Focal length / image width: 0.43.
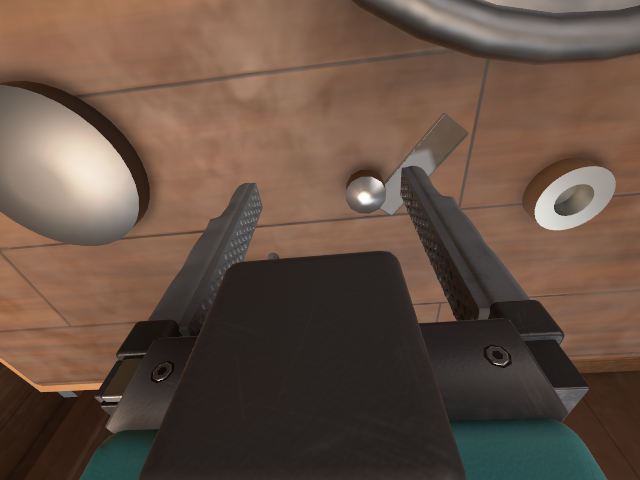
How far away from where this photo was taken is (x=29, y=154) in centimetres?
19.8

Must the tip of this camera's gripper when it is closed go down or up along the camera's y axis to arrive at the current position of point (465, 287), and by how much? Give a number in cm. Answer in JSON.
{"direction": "down", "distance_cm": 4.3}

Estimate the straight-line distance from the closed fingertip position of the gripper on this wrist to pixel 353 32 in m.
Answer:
0.10

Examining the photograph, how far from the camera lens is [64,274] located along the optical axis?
0.994 ft

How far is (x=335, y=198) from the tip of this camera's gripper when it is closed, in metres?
0.08

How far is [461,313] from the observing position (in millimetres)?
89

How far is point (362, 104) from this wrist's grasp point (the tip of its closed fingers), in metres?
0.08

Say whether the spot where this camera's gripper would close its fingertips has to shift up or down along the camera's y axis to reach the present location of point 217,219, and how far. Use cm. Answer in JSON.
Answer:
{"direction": "down", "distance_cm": 2.0}

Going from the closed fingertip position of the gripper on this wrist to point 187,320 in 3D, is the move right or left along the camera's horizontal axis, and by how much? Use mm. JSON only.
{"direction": "left", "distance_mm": 44}

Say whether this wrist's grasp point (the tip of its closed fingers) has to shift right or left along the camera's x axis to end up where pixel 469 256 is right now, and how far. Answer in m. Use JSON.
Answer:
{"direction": "right", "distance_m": 0.043}

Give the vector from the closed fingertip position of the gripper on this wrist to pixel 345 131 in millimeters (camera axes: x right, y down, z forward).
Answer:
(14, -51, 49)

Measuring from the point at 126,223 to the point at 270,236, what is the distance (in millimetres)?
119

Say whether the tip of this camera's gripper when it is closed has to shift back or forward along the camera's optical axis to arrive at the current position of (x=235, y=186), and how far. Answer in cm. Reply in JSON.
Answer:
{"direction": "forward", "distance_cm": 7.6}

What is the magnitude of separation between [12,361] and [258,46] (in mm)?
529

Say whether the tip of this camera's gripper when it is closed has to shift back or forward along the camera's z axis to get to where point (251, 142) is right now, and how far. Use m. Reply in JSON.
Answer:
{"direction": "forward", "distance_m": 0.055}

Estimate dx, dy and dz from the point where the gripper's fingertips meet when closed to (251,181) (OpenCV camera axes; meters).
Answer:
(-0.062, -0.019, 0.073)

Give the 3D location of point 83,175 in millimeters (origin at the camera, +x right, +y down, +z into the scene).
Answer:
(-169, -46, 207)

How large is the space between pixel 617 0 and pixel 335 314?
0.21 meters

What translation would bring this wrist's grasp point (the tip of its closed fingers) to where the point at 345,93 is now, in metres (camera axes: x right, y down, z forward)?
(0.013, -0.072, 0.034)

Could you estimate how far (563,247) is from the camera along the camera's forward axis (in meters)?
0.28
